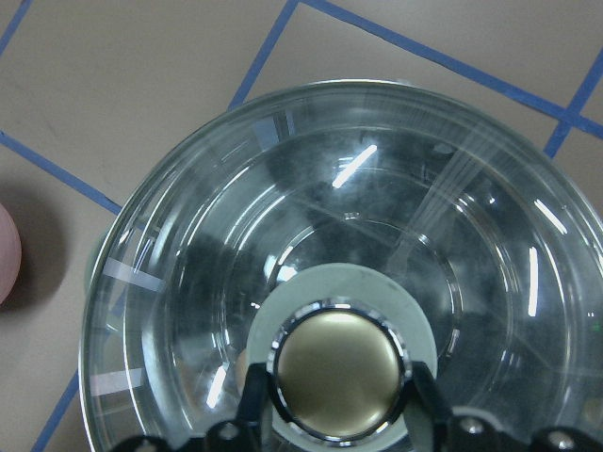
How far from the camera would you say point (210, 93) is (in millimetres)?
379

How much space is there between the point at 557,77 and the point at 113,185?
1.234ft

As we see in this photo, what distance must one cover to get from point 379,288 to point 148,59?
32.7cm

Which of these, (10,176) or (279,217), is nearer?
(279,217)

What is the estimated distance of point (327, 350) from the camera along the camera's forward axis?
0.145 metres

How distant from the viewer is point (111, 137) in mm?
388

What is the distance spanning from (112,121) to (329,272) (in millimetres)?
307

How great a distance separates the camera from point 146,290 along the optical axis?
22.8cm

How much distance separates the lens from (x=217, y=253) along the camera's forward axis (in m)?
0.260

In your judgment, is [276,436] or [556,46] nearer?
[276,436]

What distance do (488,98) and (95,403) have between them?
33.4cm

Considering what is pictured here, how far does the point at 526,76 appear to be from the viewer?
341mm

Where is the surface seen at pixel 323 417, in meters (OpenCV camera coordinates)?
(0.005, 0.064, 0.142)

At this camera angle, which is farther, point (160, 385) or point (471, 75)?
point (471, 75)

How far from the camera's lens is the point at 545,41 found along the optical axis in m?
0.342

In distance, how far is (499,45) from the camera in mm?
346

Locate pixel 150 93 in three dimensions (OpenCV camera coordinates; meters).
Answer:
(-0.140, -0.115, 0.387)
